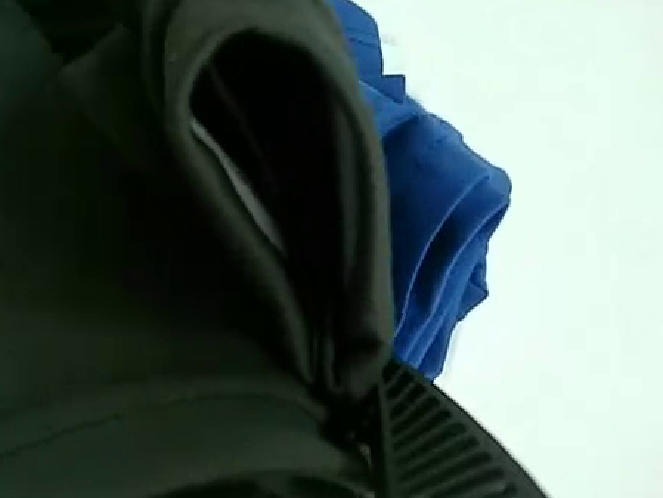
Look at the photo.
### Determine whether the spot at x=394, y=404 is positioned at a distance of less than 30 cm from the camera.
yes

